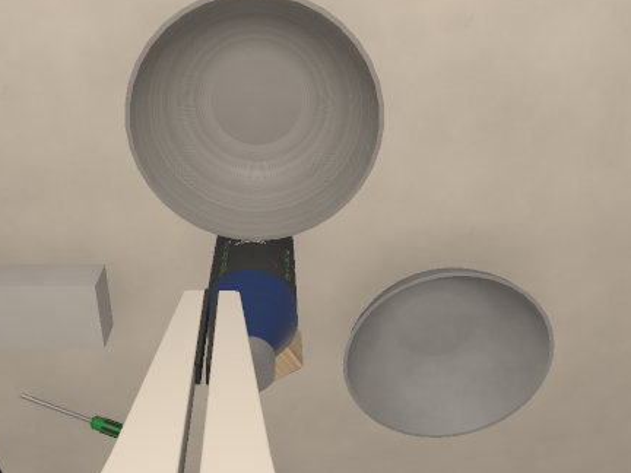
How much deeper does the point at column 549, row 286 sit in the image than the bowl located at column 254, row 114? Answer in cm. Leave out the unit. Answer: 8.3
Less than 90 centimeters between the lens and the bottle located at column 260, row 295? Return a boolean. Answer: True
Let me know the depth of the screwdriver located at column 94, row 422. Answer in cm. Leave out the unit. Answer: 54.1
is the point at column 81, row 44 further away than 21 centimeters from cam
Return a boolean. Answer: True
